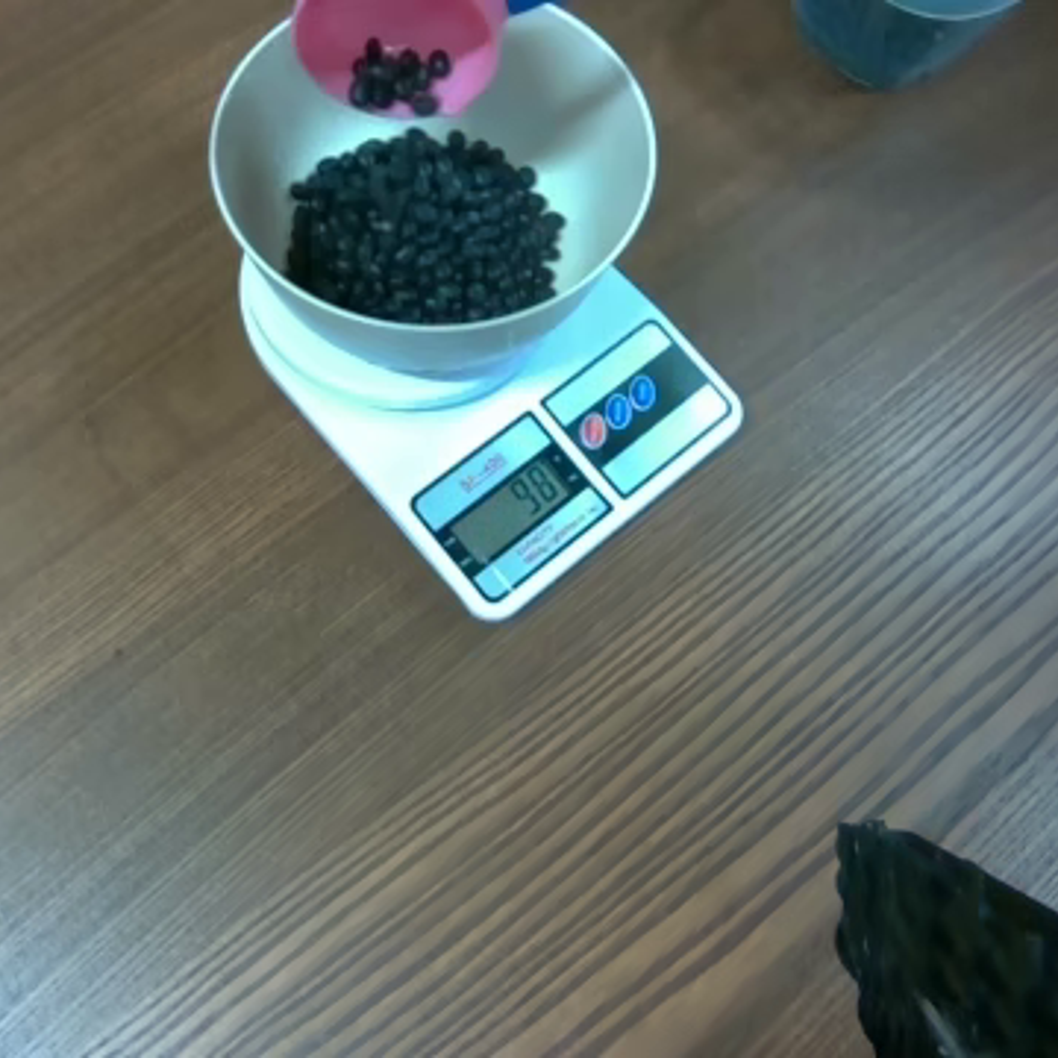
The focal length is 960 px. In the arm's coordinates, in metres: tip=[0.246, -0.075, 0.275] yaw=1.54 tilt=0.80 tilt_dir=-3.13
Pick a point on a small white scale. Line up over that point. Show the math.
Small white scale: pixel (515, 459)
Where the gripper would land: (436, 871)
Error right in the picture: about 0.032 m
Error up in the picture: about 0.163 m
Picture right, in the arm's axes = (cos(yaw), sin(yaw)) = (cos(1.54), sin(1.54)) = (0.031, 1.000)
Picture up, in the arm's axes = (-sin(yaw), cos(yaw)) = (-1.000, 0.031)
Move = error right * picture right + error up * picture up = 0.032 * (0.031, 1.000) + 0.163 * (-1.000, 0.031) = (-0.162, 0.037) m
Target = tip + move = (0.246, -0.075) + (-0.162, 0.037) = (0.084, -0.038) m
Distance to move = sqrt((-0.162)^2 + 0.037^2) = 0.166 m
Lined up before the move (within 0.02 m)? 0.166 >= 0.02, so no
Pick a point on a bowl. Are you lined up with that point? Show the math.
Bowl: pixel (562, 107)
Where the gripper would land: (436, 871)
Error right in the picture: about 0.052 m
Error up in the picture: about 0.304 m
Picture right, in the arm's axes = (cos(yaw), sin(yaw)) = (cos(1.54), sin(1.54)) = (0.031, 1.000)
Picture up, in the arm's axes = (-sin(yaw), cos(yaw)) = (-1.000, 0.031)
Move = error right * picture right + error up * picture up = 0.052 * (0.031, 1.000) + 0.304 * (-1.000, 0.031) = (-0.302, 0.061) m
Target = tip + move = (0.246, -0.075) + (-0.302, 0.061) = (-0.056, -0.014) m
Distance to move = sqrt((-0.302)^2 + 0.061^2) = 0.308 m
Lined up (within 0.02 m)? 0.308 >= 0.02, so no
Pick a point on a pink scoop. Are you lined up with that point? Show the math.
Pink scoop: pixel (327, 42)
Where the gripper would land: (436, 871)
Error right in the picture: about -0.038 m
Error up in the picture: about 0.272 m
Picture right, in the arm's axes = (cos(yaw), sin(yaw)) = (cos(1.54), sin(1.54)) = (0.031, 1.000)
Picture up, in the arm's axes = (-sin(yaw), cos(yaw)) = (-1.000, 0.031)
Move = error right * picture right + error up * picture up = -0.038 * (0.031, 1.000) + 0.272 * (-1.000, 0.031) = (-0.273, -0.030) m
Target = tip + move = (0.246, -0.075) + (-0.273, -0.030) = (-0.027, -0.105) m
Distance to move = sqrt((-0.273)^2 + (-0.030)^2) = 0.275 m
Lined up (within 0.02 m)? 0.275 >= 0.02, so no
